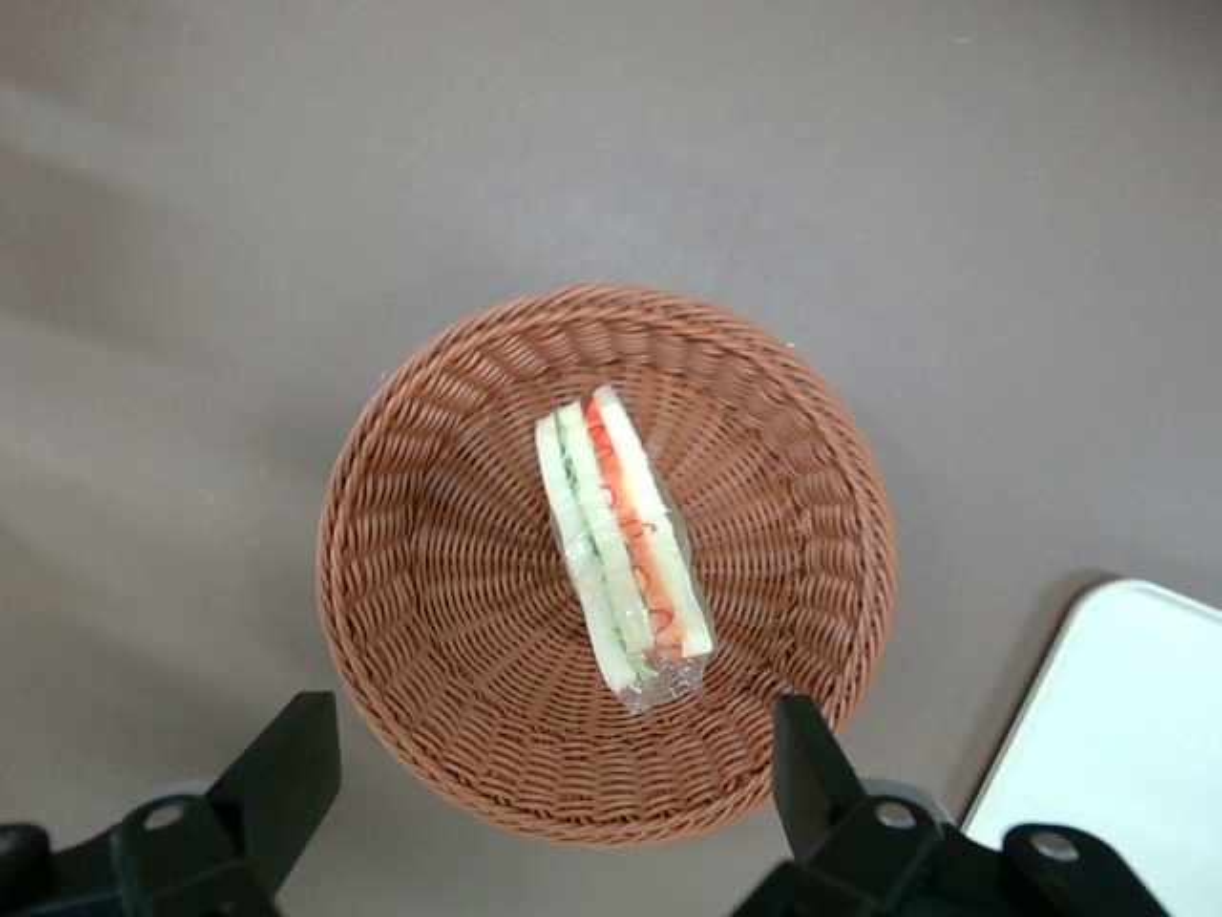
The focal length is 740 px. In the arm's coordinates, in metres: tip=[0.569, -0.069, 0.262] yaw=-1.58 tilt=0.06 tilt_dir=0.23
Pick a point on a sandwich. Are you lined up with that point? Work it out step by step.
Sandwich: at (621, 554)
Spot straight below the gripper: (592, 549)
Gap right in the picture ≈ 0.013 m
Gap up in the picture ≈ -0.002 m
Picture right, in the arm's axes = (cos(yaw), sin(yaw)) = (cos(-1.58), sin(-1.58)) = (-0.009, -1.000)
Picture up, in the arm's axes = (-sin(yaw), cos(yaw)) = (1.000, -0.009)
Move = gap right × picture right + gap up × picture up = 0.013 × (-0.009, -1.000) + (-0.002) × (1.000, -0.009) = (-0.002, -0.013) m
Goal = tip + move = (0.569, -0.069) + (-0.002, -0.013) = (0.567, -0.082) m
Length of the move = √((-0.002)² + (-0.013)²) = 0.013 m
Lined up (within 0.02 m)? 0.013 < 0.02, so yes
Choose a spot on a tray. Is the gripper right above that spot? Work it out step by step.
Tray: at (1127, 746)
Spot straight below the gripper: (592, 549)
Gap right in the picture ≈ 0.310 m
Gap up in the picture ≈ -0.142 m
Picture right, in the arm's axes = (cos(yaw), sin(yaw)) = (cos(-1.58), sin(-1.58)) = (-0.009, -1.000)
Picture up, in the arm's axes = (-sin(yaw), cos(yaw)) = (1.000, -0.009)
Move = gap right × picture right + gap up × picture up = 0.310 × (-0.009, -1.000) + (-0.142) × (1.000, -0.009) = (-0.145, -0.309) m
Goal = tip + move = (0.569, -0.069) + (-0.145, -0.309) = (0.424, -0.378) m
Length of the move = √((-0.145)² + (-0.309)²) = 0.341 m
Lined up (within 0.02 m)? 0.341 ≥ 0.02, so no
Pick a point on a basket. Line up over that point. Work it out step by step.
Basket: at (440, 612)
Spot straight below the gripper: (592, 549)
Gap right in the picture ≈ -0.090 m
Gap up in the picture ≈ -0.055 m
Picture right, in the arm's axes = (cos(yaw), sin(yaw)) = (cos(-1.58), sin(-1.58)) = (-0.009, -1.000)
Picture up, in the arm's axes = (-sin(yaw), cos(yaw)) = (1.000, -0.009)
Move = gap right × picture right + gap up × picture up = -0.090 × (-0.009, -1.000) + (-0.055) × (1.000, -0.009) = (-0.054, 0.090) m
Goal = tip + move = (0.569, -0.069) + (-0.054, 0.090) = (0.515, 0.021) m
Length of the move = √((-0.054)² + 0.090²) = 0.105 m
Lined up before the move (within 0.02 m)? 0.105 ≥ 0.02, so no
